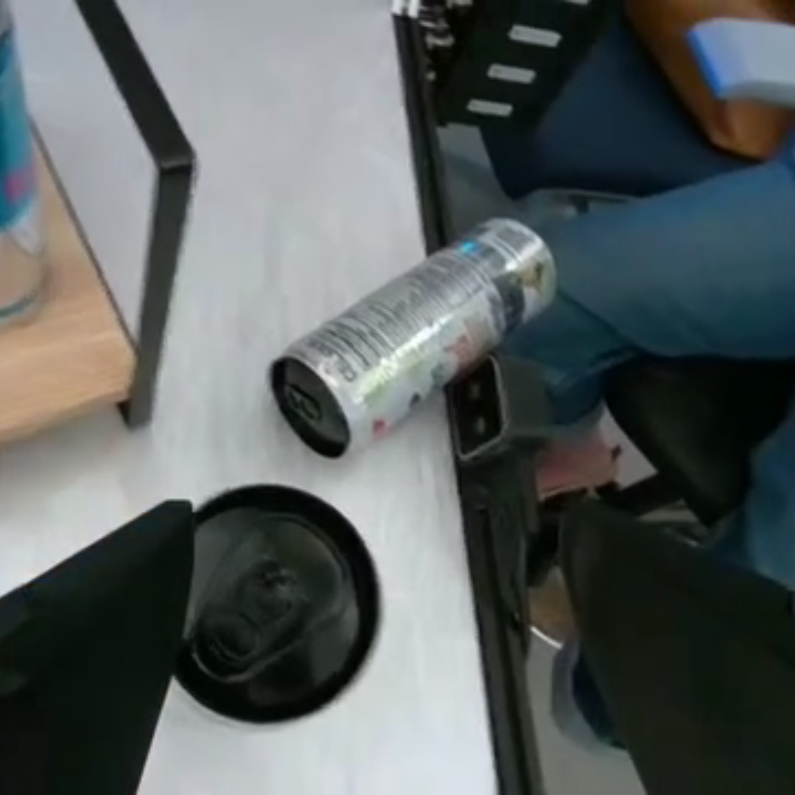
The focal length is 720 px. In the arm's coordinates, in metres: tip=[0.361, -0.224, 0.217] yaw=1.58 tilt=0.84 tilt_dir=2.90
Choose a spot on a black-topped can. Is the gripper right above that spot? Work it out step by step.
Black-topped can: pixel (266, 601)
Spot straight below the gripper: (282, 601)
Gap right in the picture: about -0.003 m
Gap up in the picture: about 0.000 m
Picture right, in the arm's axes = (cos(yaw), sin(yaw)) = (cos(1.58), sin(1.58)) = (-0.009, 1.000)
Picture up, in the arm's axes = (-sin(yaw), cos(yaw)) = (-1.000, -0.009)
Move = gap right * picture right + gap up * picture up = -0.003 * (-0.009, 1.000) + 0.000 * (-1.000, -0.009) = (0.000, -0.003) m
New position = tip + move = (0.361, -0.224) + (0.000, -0.003) = (0.361, -0.227) m
Distance to move = sqrt(0.000^2 + (-0.003)^2) = 0.003 m
Lined up (within 0.02 m)? 0.003 < 0.02, so yes
